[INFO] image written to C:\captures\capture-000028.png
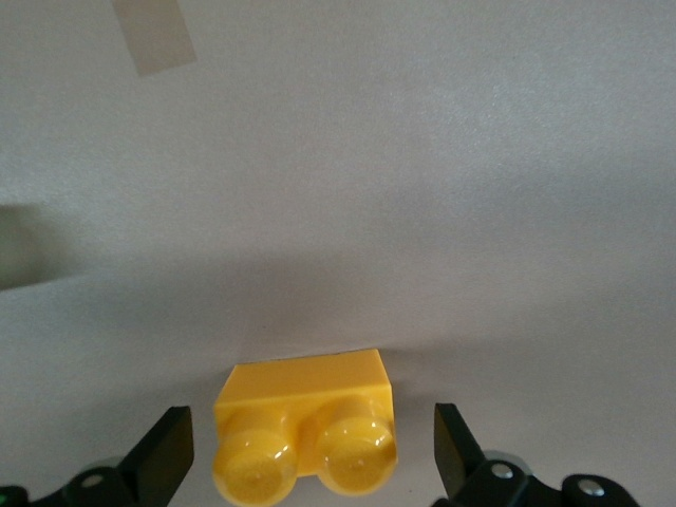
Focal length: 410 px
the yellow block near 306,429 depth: 0.14 metres
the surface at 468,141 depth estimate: 0.17 metres
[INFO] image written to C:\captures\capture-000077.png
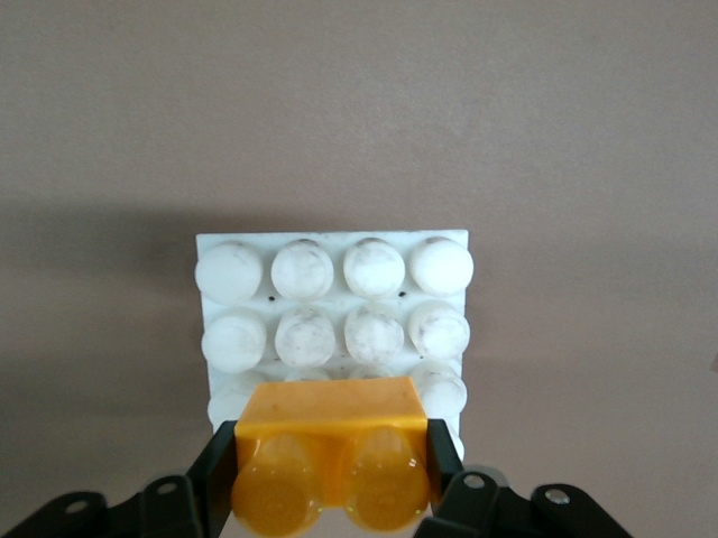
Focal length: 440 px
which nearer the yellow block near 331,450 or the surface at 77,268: the yellow block near 331,450
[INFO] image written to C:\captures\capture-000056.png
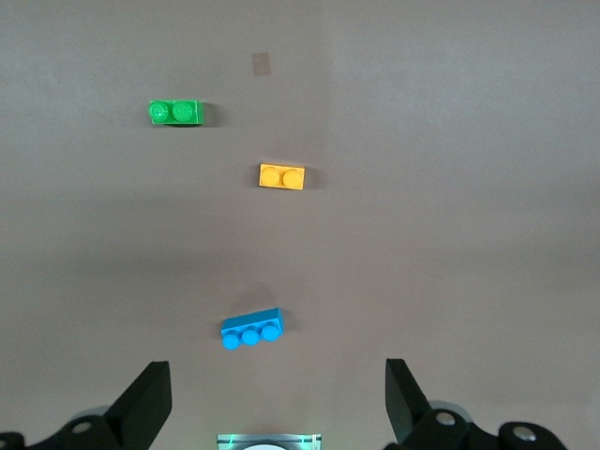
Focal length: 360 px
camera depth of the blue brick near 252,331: 0.57 metres
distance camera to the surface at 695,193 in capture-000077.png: 0.23 metres
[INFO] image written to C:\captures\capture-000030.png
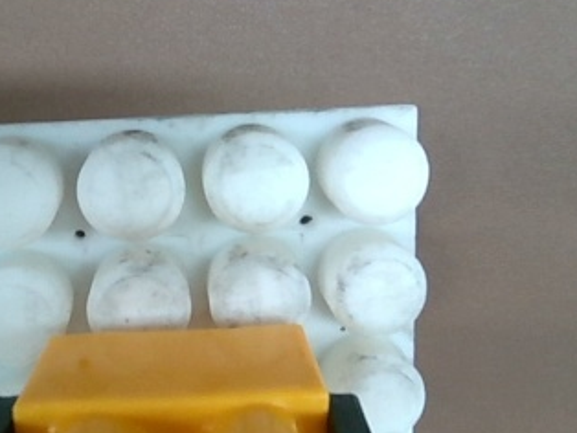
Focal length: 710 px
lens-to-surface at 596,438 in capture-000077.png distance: 0.25 metres
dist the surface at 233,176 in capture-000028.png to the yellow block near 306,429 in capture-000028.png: 0.10 metres
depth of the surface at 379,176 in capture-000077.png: 0.21 metres
